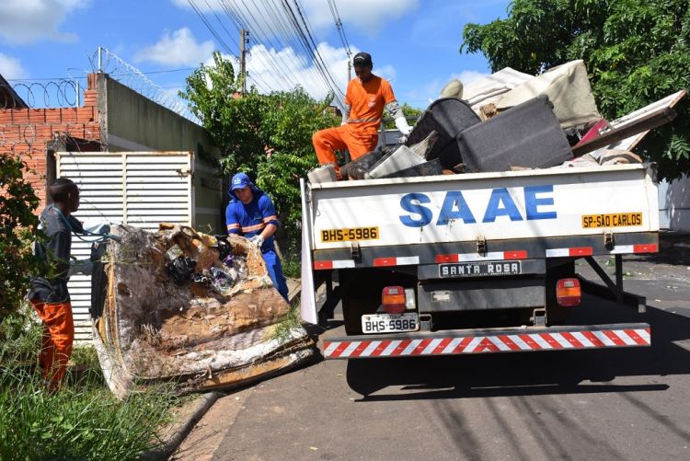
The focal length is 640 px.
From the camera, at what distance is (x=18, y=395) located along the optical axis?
11.8ft

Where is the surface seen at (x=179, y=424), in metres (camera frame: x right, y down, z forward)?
(-1.19, 1.40, 4.59)

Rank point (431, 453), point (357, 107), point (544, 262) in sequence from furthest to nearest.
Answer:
point (357, 107), point (544, 262), point (431, 453)

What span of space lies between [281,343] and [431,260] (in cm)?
174

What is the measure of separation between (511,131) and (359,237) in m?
1.67

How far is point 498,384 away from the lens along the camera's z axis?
214 inches

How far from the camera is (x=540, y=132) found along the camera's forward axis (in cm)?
551

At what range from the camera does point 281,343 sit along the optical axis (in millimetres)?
5875

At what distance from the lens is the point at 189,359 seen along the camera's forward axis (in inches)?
211

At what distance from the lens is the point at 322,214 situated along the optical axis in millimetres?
5047

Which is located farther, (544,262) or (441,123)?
(441,123)

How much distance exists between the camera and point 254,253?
21.6ft

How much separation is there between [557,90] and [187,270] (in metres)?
4.13

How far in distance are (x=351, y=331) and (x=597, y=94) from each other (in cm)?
908

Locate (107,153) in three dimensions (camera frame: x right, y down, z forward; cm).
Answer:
(-284, -92, 760)

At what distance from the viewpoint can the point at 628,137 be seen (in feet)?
17.9

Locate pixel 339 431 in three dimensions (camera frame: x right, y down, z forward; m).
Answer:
(-0.04, 1.43, 4.53)

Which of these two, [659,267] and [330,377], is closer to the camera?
[330,377]

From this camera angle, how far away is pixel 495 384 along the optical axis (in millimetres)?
5453

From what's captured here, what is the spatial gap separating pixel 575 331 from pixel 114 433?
333 cm

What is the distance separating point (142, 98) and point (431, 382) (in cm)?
669

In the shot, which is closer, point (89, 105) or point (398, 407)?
point (398, 407)

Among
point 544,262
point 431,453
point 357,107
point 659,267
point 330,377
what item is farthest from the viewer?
point 659,267
